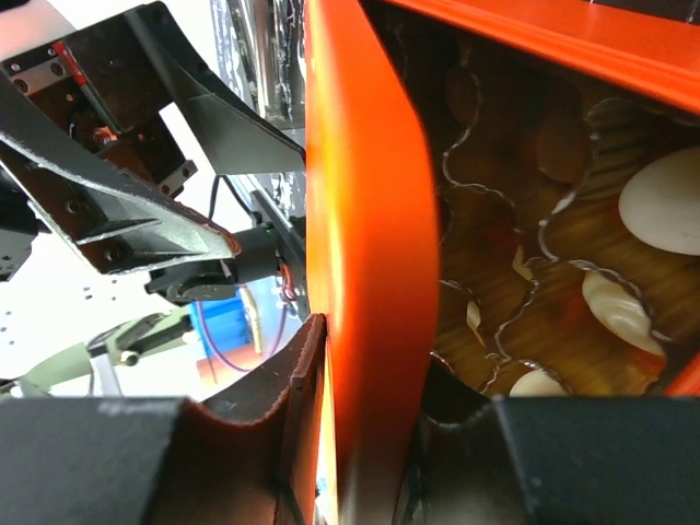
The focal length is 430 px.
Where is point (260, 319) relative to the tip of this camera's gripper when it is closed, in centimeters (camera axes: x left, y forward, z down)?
(18.1, 68.9, 8.4)

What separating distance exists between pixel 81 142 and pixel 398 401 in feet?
0.769

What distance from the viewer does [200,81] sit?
0.237m

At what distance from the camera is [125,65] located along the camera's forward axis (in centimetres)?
23.0

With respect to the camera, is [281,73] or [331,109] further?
[281,73]

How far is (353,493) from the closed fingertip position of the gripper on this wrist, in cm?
7.1

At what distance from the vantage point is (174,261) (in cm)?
21.2

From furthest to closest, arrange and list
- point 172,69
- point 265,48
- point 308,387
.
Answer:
point 265,48 → point 172,69 → point 308,387

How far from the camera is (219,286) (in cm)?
46.9

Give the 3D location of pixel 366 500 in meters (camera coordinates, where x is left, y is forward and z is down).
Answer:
(-0.002, 0.084, 0.046)

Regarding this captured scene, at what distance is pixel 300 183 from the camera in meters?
0.423

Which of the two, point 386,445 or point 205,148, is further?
point 205,148

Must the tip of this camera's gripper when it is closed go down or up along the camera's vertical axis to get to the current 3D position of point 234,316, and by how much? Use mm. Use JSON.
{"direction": "down", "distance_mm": 93}

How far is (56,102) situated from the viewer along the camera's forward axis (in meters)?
0.213

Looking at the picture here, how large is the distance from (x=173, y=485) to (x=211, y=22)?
655 millimetres

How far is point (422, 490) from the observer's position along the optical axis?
61 mm

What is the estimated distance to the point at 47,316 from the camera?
44.0cm

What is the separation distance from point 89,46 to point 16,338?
361 millimetres

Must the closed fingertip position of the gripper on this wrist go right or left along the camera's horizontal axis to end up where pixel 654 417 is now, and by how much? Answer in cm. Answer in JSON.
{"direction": "right", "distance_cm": 2.5}

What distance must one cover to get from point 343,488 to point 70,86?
0.784 ft

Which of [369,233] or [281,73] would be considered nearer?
[369,233]

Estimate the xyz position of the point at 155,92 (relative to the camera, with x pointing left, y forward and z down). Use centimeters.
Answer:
(11.5, 24.6, -10.1)

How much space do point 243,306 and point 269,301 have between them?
0.246m

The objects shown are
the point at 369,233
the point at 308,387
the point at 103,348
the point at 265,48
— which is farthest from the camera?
the point at 103,348

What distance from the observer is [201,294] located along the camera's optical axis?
469mm

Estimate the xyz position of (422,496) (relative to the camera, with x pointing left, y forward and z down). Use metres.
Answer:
(-0.010, 0.064, 0.034)

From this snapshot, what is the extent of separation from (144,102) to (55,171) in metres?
0.080
